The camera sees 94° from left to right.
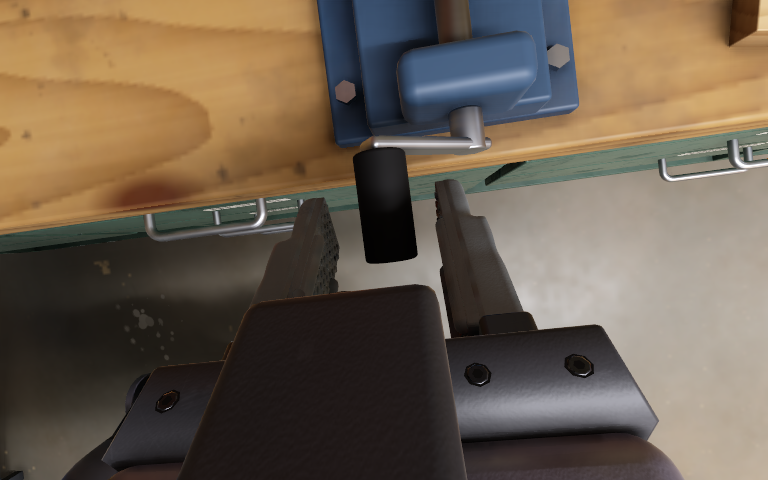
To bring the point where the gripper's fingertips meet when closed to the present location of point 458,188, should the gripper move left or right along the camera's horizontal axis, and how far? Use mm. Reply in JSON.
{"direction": "right", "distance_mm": 29}

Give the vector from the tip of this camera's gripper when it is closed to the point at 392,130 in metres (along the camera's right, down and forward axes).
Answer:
(0.005, -0.054, 0.053)

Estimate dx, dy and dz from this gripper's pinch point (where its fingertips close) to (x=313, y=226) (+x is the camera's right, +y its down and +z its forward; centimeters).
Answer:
(-2.6, 0.5, -2.4)

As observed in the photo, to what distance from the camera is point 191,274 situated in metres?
1.194

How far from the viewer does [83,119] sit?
25.9cm

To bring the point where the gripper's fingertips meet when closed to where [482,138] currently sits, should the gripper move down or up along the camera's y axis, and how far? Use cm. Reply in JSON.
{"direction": "up", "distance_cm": 3.7}

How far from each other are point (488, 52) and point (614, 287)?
1139mm

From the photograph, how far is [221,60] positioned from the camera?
9.74 inches

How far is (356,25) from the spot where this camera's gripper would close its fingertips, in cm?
11.6

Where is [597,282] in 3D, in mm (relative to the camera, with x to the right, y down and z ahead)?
(634, 126, 1070)

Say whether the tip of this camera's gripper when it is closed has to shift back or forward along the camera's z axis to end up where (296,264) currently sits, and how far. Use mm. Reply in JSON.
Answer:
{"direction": "back", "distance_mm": 41}

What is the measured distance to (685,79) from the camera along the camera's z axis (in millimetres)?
220

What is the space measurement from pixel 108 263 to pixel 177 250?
25.4cm

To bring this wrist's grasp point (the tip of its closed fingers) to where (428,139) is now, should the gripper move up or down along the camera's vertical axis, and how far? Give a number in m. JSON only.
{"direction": "up", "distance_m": 0.033}

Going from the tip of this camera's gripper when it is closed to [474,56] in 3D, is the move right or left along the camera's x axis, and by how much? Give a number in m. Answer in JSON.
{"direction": "right", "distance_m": 0.037}

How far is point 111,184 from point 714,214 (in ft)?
4.521

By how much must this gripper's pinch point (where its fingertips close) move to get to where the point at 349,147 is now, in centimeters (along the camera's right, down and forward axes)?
(-2.3, -5.2, 8.4)

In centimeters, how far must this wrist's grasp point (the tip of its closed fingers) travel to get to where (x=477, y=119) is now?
6.3

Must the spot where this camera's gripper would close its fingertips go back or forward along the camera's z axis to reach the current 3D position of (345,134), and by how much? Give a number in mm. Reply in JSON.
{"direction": "forward", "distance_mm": 69}

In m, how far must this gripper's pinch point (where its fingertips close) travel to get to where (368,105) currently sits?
0.077
